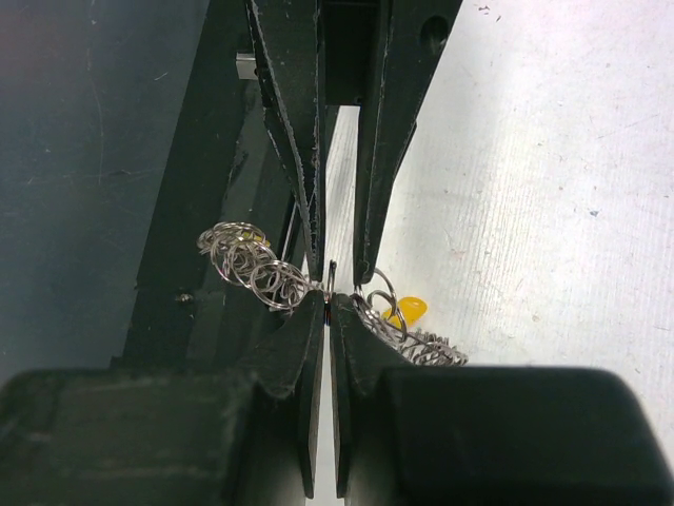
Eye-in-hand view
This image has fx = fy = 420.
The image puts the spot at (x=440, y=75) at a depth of 0.360 meters.
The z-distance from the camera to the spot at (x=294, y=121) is 0.122 meters.
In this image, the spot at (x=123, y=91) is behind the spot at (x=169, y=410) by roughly 0.398 meters.
